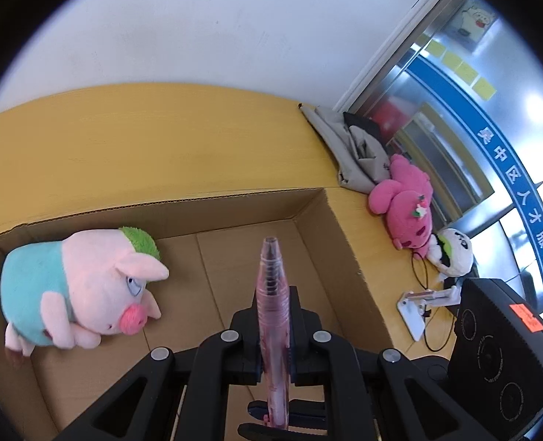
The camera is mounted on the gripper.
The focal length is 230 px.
Comparing the spot at (x=238, y=280) and the spot at (x=141, y=346), the more distant object is the spot at (x=238, y=280).
Comparing the spot at (x=207, y=139) and the spot at (x=272, y=77), the more distant object is the spot at (x=272, y=77).
Comparing the spot at (x=164, y=61) and the spot at (x=116, y=375), the more distant object is the spot at (x=164, y=61).
From the spot at (x=238, y=280) to the spot at (x=302, y=72) it is 64.7cm.
The scene depth at the spot at (x=302, y=72) is 59.9cm.
